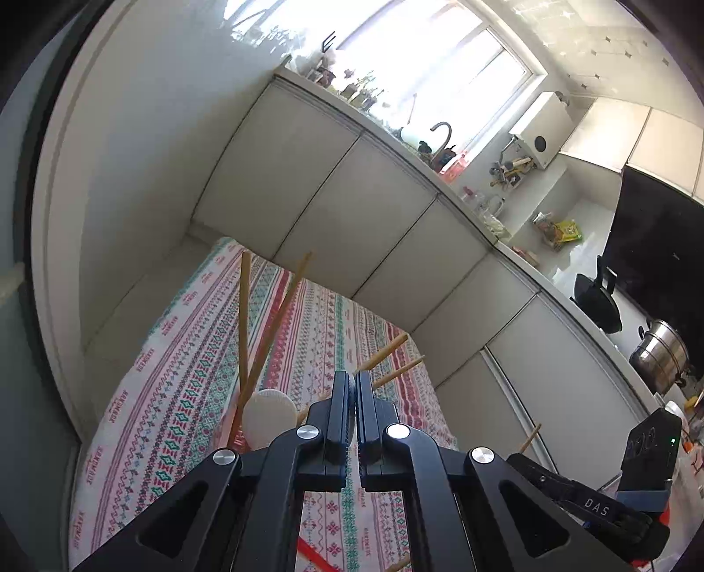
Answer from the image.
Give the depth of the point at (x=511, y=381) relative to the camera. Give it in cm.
85.3 cm

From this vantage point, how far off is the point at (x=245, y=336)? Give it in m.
0.194 m

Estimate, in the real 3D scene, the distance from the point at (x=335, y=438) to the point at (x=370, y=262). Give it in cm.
113.1 cm

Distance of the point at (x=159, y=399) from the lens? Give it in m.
0.228 m

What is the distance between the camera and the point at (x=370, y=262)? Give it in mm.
1176 mm

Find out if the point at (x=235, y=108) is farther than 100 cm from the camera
Nope

